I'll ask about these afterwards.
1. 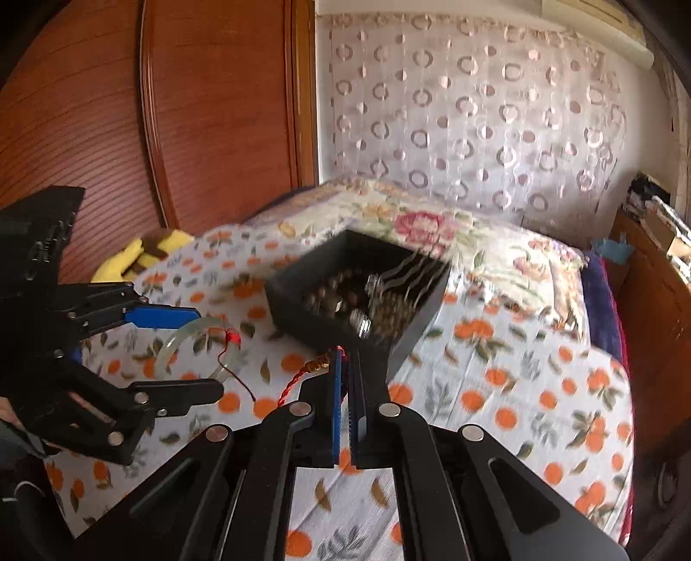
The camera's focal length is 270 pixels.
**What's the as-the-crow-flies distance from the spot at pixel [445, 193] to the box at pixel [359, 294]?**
That's roughly 186.4 centimetres.

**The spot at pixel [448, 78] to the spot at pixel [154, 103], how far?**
They're about 173.6 centimetres apart.

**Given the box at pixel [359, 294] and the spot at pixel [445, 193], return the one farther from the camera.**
The spot at pixel [445, 193] is more distant.

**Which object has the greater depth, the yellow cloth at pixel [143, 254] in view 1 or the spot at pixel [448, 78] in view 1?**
The spot at pixel [448, 78] in view 1 is further.

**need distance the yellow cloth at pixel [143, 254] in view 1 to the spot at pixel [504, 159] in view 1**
About 200.7 centimetres, straight-line.

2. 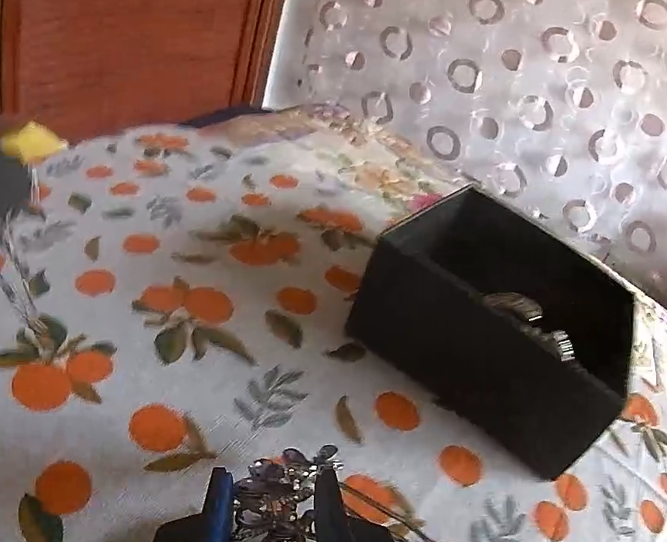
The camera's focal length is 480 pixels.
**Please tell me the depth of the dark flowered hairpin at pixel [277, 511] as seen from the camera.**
Approximately 10.7 centimetres.

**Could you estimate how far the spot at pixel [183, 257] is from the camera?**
It's roughly 24.8 centimetres from the lens.

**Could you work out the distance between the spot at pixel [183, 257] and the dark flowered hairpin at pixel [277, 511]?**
It comes to 17.0 centimetres.

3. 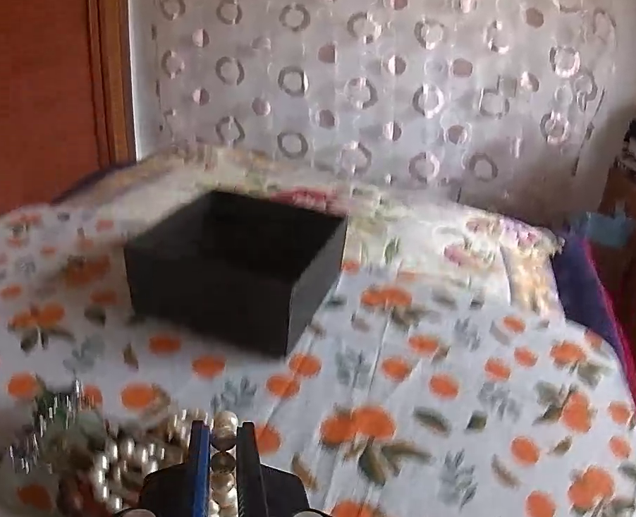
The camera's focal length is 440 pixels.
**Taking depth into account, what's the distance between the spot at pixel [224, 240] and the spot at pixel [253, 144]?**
approx 189.9 centimetres

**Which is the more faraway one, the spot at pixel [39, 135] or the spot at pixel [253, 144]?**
The spot at pixel [253, 144].

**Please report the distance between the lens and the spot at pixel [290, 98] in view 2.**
The spot at pixel [290, 98] in view 2 sits about 224.0 centimetres away.

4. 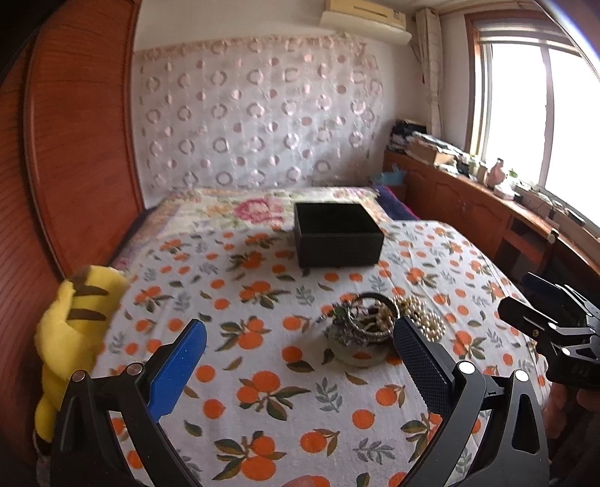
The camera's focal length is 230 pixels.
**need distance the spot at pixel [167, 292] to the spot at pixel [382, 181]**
Around 187.9 centimetres.

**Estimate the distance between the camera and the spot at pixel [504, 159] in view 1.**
The camera is 142.3 centimetres from the spot at pixel [504, 159] in view 1.

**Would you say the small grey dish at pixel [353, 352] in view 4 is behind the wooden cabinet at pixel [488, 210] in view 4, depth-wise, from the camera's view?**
no

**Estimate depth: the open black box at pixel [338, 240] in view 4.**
31.9 centimetres from the camera.

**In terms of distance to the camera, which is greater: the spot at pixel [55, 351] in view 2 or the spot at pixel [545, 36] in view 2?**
Looks like the spot at pixel [545, 36] in view 2.

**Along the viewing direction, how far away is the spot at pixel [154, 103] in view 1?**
I'd estimate 51.0 centimetres.

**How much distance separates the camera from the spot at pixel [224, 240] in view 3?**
Roughly 38.6 centimetres.

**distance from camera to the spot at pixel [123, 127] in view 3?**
Around 214.6 centimetres.

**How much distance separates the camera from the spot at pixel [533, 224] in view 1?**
The depth is 153.9 centimetres.

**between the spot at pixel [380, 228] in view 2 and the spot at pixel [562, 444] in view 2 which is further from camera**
My answer is the spot at pixel [380, 228] in view 2.

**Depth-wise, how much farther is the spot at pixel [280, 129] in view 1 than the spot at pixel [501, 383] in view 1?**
By about 85.9 centimetres.

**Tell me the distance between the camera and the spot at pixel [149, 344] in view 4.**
I'd say 21.4 centimetres.

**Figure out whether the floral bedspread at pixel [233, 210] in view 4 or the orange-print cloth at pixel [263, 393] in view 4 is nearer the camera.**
The orange-print cloth, by the look of it.

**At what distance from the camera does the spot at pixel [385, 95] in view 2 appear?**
Its depth is about 204.2 centimetres.

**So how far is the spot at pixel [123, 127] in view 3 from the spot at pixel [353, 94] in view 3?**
I get 122.7 centimetres.

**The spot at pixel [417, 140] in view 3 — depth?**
Roughly 200.2 centimetres.

